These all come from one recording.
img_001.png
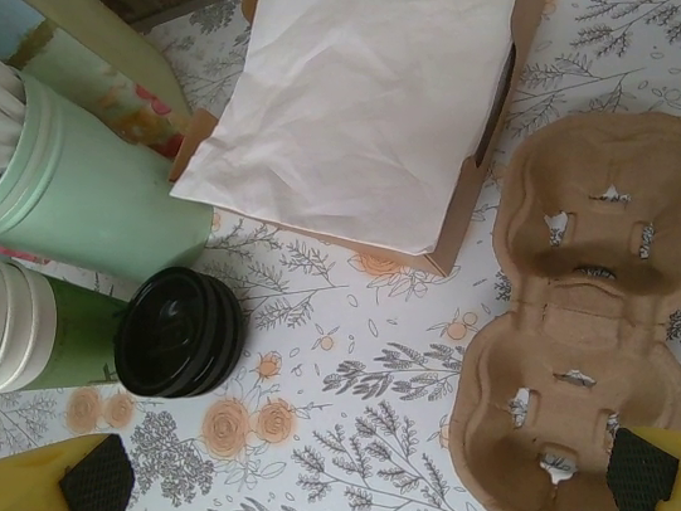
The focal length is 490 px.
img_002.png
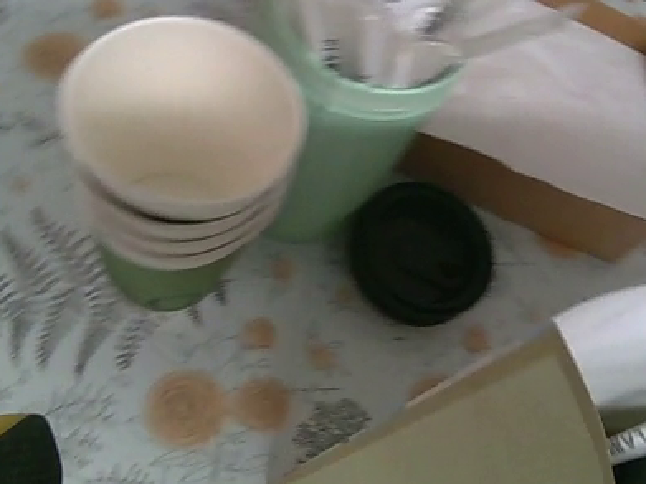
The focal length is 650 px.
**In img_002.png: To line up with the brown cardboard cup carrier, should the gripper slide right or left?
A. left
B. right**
B

